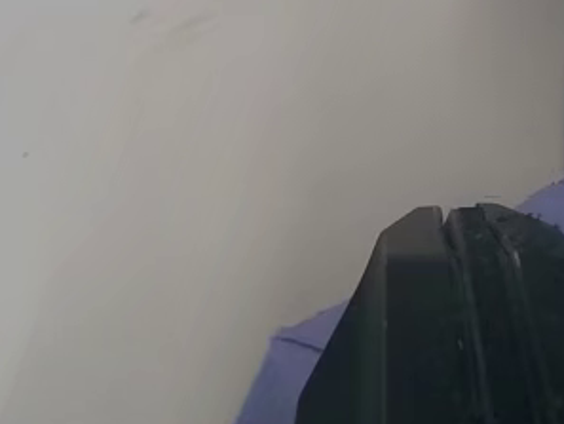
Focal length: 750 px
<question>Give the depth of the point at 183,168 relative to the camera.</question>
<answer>11.8 centimeters</answer>
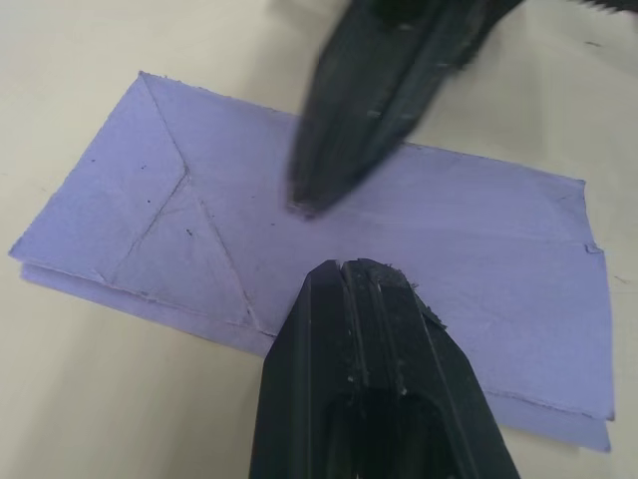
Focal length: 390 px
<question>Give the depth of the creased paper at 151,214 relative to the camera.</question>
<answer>10.0 centimeters</answer>
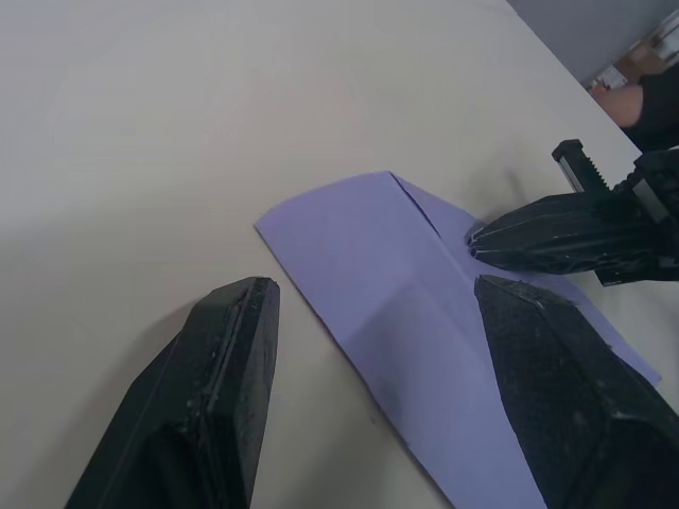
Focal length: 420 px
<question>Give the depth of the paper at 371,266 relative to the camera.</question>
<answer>13.2 centimeters</answer>
